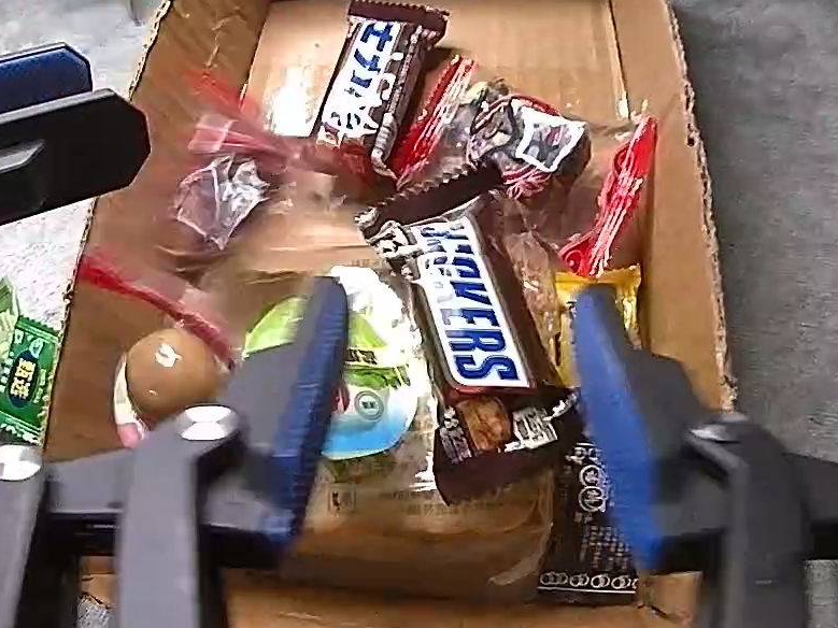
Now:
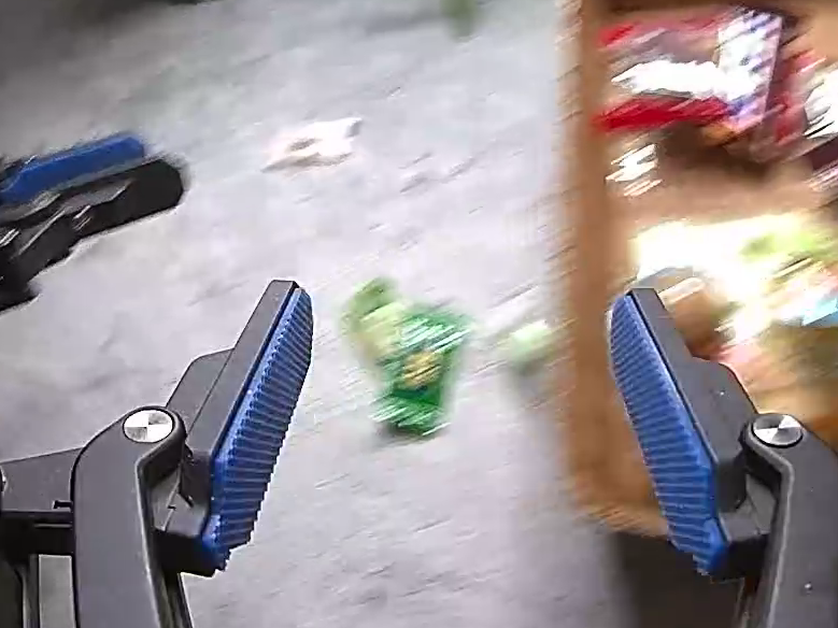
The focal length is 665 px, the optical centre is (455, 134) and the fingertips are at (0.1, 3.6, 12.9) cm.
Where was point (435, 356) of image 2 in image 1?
[33, 369]
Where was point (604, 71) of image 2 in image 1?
[216, 75]
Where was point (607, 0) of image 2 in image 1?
out of view
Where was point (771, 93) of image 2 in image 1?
[404, 111]
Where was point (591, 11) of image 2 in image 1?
[220, 4]
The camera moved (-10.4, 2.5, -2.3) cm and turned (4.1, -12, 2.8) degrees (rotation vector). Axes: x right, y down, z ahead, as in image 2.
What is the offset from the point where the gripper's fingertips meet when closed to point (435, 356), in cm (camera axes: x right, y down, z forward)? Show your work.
Same point in image 1: (33, 369)
Lens distortion: too large to triangulate
Depth by eye ≈ 25.5 cm
Right of the camera ≈ -0.8 cm
Down from the camera ≈ 8.9 cm
From the fingertips = (right, down, depth) − fingertips = (-0.8, 8.9, 25.5) − (0.1, 3.6, 12.9) = (-0.9, 5.3, 12.6) cm
Is that point where the fingertips would close? no
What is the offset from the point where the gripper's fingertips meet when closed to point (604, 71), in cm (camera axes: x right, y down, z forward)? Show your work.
Same point in image 1: (216, 75)
Lens distortion: small
With the camera's turn undone = (216, 75) rotated by (-4.1, 12, -2.8) degrees = (363, 132)
Shift in x = 363 − 604 = -241 px
Pixels from centre = 363 − 455 = -92 px
Depth = (focal length × move right − pixels from centre × move ahead) / shift = (665 × (-10.4) − (-92) × (-2.3)) / (-241) = (-6916 − 211.6) / (-241) = -7127.6 / (-241) = 29.6 cm
Right of the camera ≈ 6.8 cm
Down from the camera ≈ -2.9 cm
From the fingertips = (right, down, depth) − fingertips = (6.8, -2.9, 29.6) − (0.1, 3.6, 12.9) = (6.7, -6.5, 16.7) cm
Is that point where the fingertips would close? no
